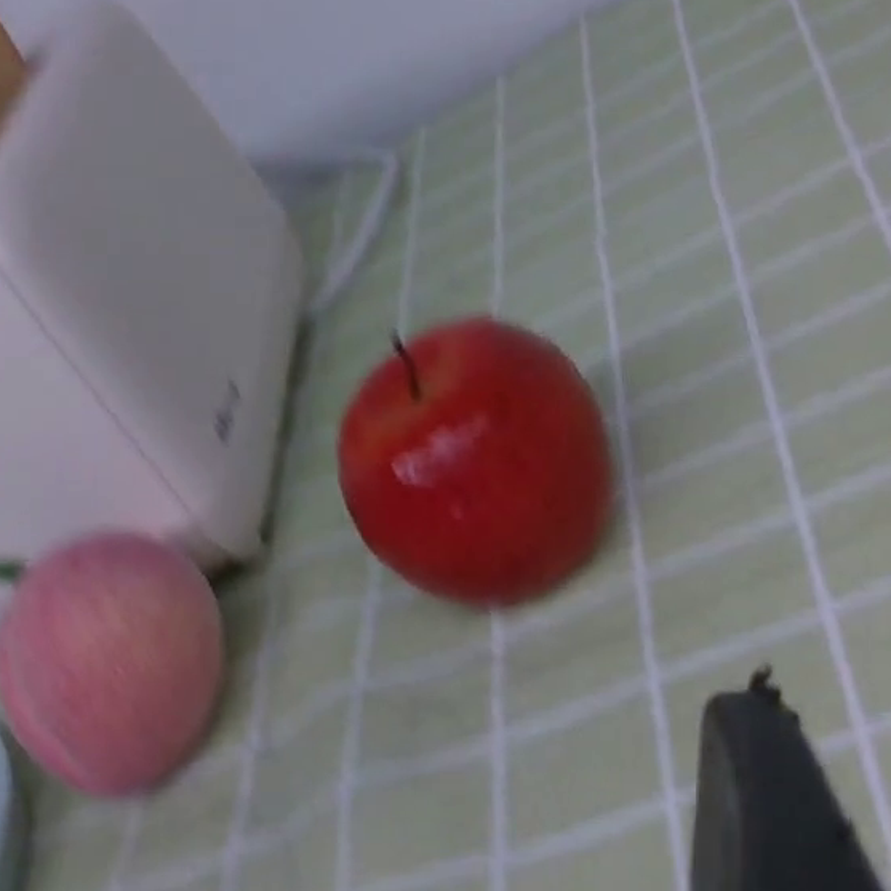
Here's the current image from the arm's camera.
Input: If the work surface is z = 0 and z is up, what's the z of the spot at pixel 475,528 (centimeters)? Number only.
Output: 4.1
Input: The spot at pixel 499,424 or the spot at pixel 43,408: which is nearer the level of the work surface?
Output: spot at pixel 499,424
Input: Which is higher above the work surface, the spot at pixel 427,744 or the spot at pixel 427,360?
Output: spot at pixel 427,360
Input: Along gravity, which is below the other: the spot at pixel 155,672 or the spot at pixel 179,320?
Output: spot at pixel 155,672
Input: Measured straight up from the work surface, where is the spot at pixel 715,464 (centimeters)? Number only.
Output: 0.0
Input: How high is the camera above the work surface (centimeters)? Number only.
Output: 25.9
